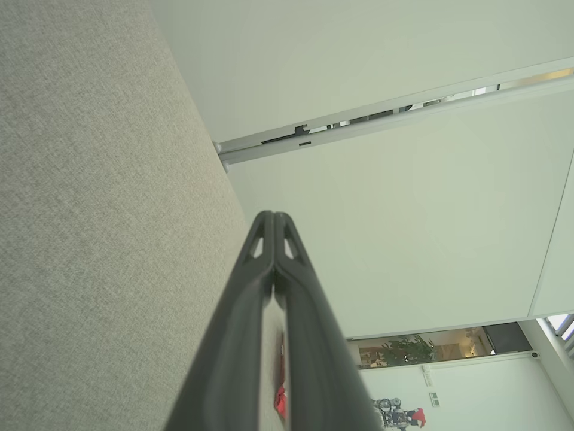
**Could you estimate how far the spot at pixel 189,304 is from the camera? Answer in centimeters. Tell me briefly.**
In this image, the depth of the spot at pixel 189,304 is roughly 29 centimeters.

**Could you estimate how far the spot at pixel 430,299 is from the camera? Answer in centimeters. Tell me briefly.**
In this image, the depth of the spot at pixel 430,299 is roughly 120 centimeters.

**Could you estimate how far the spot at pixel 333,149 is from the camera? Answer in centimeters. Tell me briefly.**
In this image, the depth of the spot at pixel 333,149 is roughly 85 centimeters.

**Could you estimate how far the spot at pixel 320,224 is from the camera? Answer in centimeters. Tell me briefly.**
In this image, the depth of the spot at pixel 320,224 is roughly 101 centimeters.

